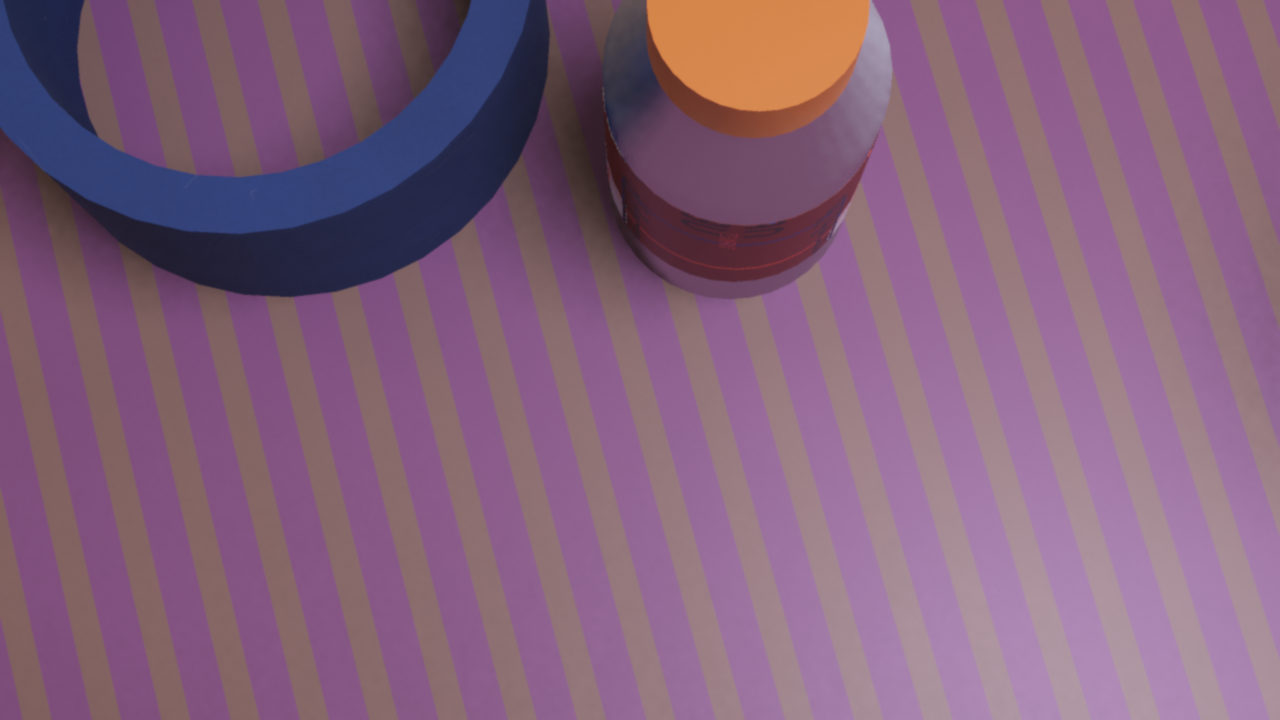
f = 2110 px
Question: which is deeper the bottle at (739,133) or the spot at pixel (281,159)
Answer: the spot at pixel (281,159)

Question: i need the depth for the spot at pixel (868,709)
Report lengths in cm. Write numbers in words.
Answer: thirty-six centimetres

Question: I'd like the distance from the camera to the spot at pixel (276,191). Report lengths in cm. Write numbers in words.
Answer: thirty-three centimetres

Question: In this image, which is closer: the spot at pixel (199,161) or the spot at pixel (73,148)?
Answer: the spot at pixel (73,148)

